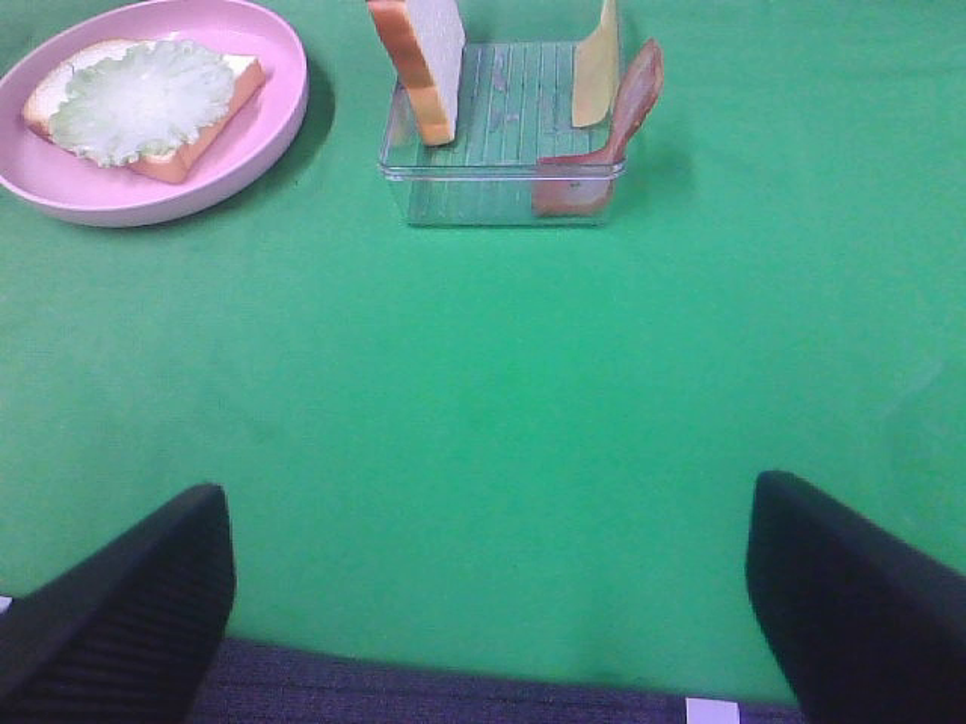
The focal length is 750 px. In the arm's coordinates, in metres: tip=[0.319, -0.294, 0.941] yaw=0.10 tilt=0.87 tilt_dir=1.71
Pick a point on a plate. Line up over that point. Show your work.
Plate: pixel (79, 192)
Spot straight below the gripper: (492, 664)
Error right in the picture ≈ -0.250 m
Error up in the picture ≈ 0.271 m
Picture right, in the arm's axes = (cos(yaw), sin(yaw)) = (cos(0.10), sin(0.10)) = (0.995, 0.100)
Picture up, in the arm's axes = (-sin(yaw), cos(yaw)) = (-0.100, 0.995)
Move = error right * picture right + error up * picture up = -0.250 * (0.995, 0.100) + 0.271 * (-0.100, 0.995) = (-0.276, 0.245) m
Goal = tip + move = (0.319, -0.294) + (-0.276, 0.245) = (0.043, -0.049) m
Length of the move = sqrt((-0.276)^2 + 0.245^2) = 0.369 m
Already lined up (within 0.02 m)? 0.369 >= 0.02, so no
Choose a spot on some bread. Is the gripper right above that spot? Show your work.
Bread: pixel (420, 30)
Spot straight below the gripper: (492, 664)
Error right in the picture ≈ -0.036 m
Error up in the picture ≈ 0.319 m
Picture right, in the arm's axes = (cos(yaw), sin(yaw)) = (cos(0.10), sin(0.10)) = (0.995, 0.100)
Picture up, in the arm's axes = (-sin(yaw), cos(yaw)) = (-0.100, 0.995)
Move = error right * picture right + error up * picture up = -0.036 * (0.995, 0.100) + 0.319 * (-0.100, 0.995) = (-0.068, 0.314) m
Goal = tip + move = (0.319, -0.294) + (-0.068, 0.314) = (0.251, 0.020) m
Length of the move = sqrt((-0.068)^2 + 0.314^2) = 0.321 m
Lined up (within 0.02 m)? 0.321 >= 0.02, so no
